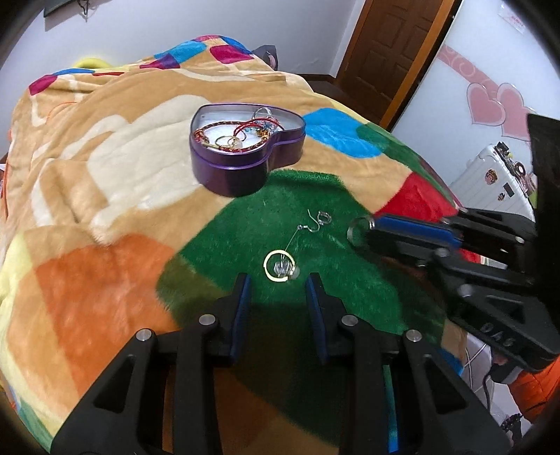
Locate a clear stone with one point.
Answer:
(280, 267)

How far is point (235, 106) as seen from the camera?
0.602 ft

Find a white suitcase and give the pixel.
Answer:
(494, 182)

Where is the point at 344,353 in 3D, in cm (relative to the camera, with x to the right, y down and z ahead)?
(2.2, 4.4, 6.2)

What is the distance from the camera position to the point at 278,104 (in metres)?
0.237

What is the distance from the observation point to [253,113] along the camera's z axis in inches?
7.33

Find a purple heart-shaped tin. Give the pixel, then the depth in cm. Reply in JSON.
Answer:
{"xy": [244, 154], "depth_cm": 12.9}

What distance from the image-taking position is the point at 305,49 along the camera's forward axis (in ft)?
4.484

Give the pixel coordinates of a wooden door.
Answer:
(385, 52)

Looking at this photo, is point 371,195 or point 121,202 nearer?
point 121,202

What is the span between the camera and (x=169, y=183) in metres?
0.146

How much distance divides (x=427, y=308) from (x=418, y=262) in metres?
0.058

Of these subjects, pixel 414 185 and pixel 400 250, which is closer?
pixel 400 250

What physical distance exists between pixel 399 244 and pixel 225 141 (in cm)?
14.4

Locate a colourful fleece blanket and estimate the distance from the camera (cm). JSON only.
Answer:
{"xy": [104, 174], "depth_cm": 13.9}

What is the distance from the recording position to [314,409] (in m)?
0.076

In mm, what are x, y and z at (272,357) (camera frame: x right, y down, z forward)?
(-4, 65, 92)

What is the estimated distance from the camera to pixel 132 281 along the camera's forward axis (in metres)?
0.101

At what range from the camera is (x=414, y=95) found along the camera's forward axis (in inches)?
31.30

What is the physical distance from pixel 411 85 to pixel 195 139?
113.0 centimetres

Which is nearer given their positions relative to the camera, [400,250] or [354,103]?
[400,250]

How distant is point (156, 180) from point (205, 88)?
0.527 ft
